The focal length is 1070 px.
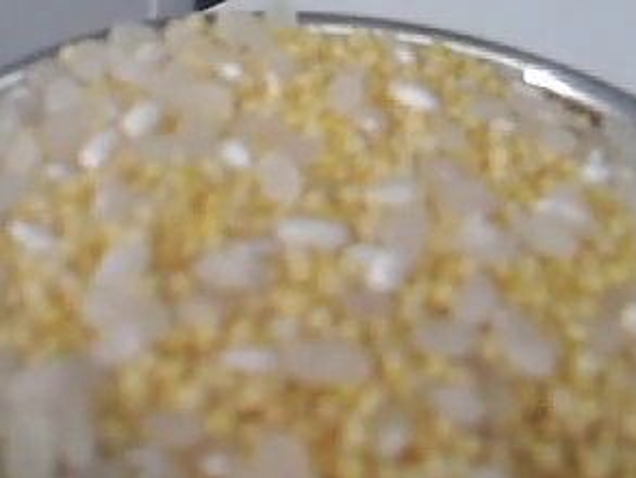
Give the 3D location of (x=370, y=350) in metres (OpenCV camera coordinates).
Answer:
(0.004, 0.008, 0.082)

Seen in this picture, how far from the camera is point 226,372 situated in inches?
3.10

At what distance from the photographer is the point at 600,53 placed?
57.2 cm

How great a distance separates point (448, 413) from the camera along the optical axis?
0.077 metres

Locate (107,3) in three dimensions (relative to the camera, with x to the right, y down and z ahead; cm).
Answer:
(-22.5, -25.0, 111.2)

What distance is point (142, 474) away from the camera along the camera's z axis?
0.241 ft

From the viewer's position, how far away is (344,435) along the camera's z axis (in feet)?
0.248

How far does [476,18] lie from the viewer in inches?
23.88

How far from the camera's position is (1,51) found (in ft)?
3.362

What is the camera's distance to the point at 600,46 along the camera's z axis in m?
0.580

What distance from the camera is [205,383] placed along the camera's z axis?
0.078 m
